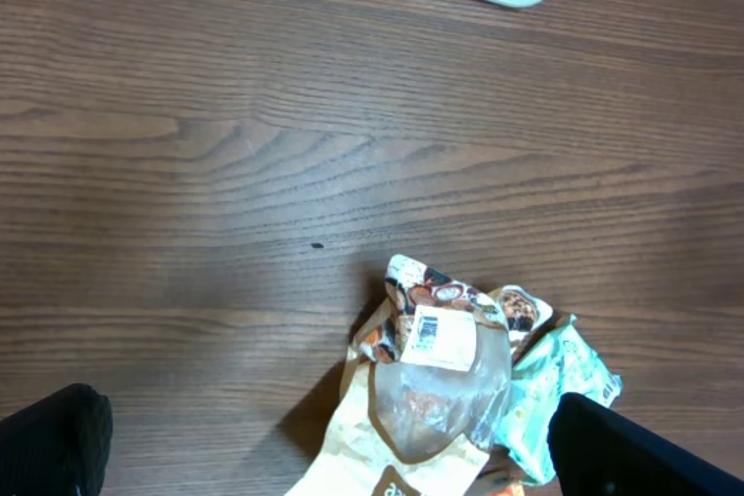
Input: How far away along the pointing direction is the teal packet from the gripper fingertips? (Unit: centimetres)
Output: 20.3
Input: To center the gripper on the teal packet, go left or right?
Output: right
